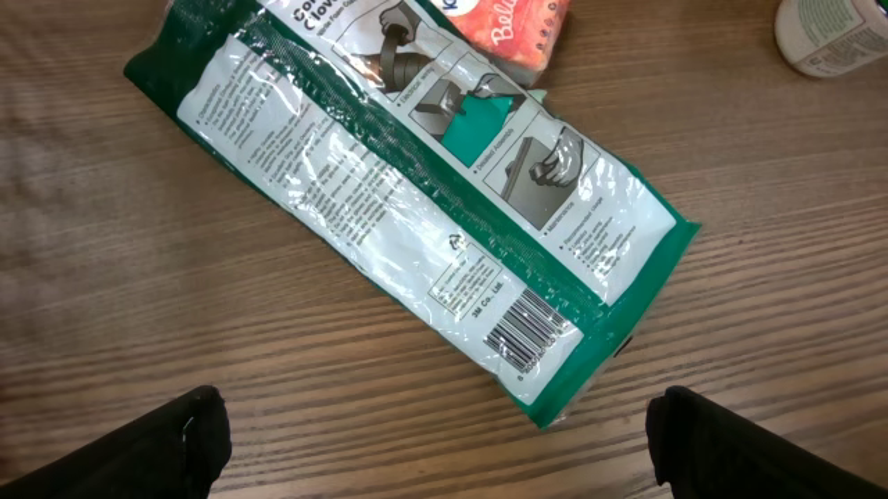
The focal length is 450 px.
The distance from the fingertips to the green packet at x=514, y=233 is 14.0 cm.
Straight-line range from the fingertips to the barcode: 14.3 cm.
